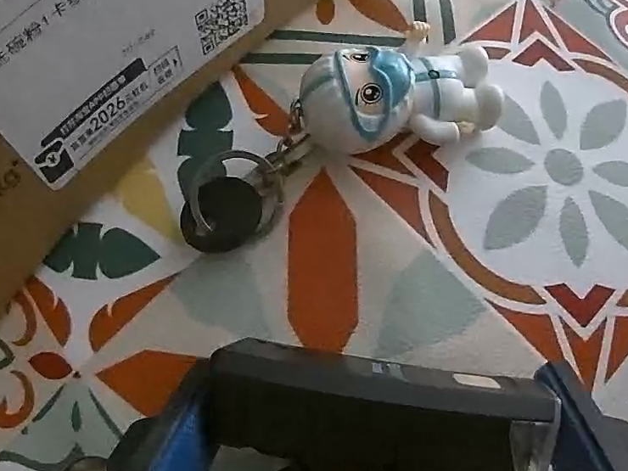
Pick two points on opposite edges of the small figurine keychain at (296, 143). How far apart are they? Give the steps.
Actual size ≈ 8.9 cm
Edge pixels: (184, 196), (486, 54)
Size in the image = √((486 - 184)² + (196 - 54)²) = 334 px
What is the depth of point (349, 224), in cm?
13.6
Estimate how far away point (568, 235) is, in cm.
13.7
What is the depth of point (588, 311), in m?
0.131
